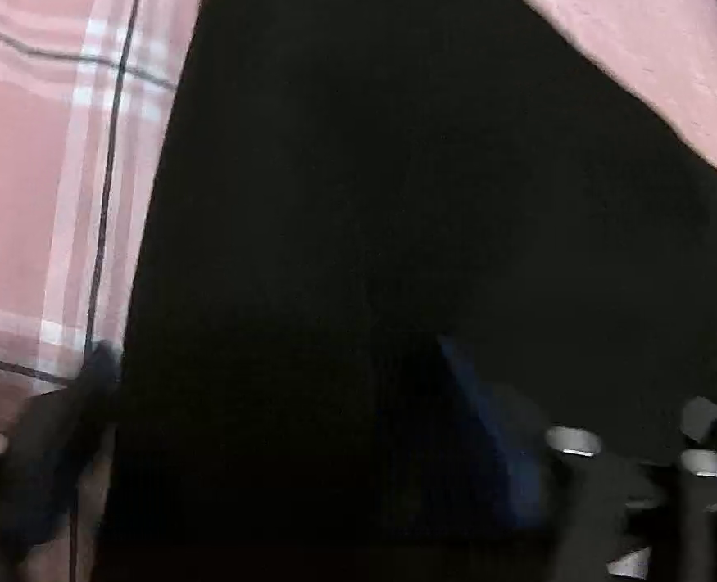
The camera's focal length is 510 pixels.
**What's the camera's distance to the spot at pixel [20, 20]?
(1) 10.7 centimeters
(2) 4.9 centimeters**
(1)

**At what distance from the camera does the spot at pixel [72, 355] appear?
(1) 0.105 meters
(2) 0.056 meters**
(1)

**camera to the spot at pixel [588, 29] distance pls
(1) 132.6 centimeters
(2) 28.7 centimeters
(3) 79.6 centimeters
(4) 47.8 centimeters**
(2)

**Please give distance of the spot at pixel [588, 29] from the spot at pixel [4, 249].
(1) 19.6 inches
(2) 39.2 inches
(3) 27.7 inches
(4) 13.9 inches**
(4)

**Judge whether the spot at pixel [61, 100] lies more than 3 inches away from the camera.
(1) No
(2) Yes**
(2)

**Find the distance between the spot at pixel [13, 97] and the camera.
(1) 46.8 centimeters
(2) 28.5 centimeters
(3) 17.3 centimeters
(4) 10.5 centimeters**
(4)

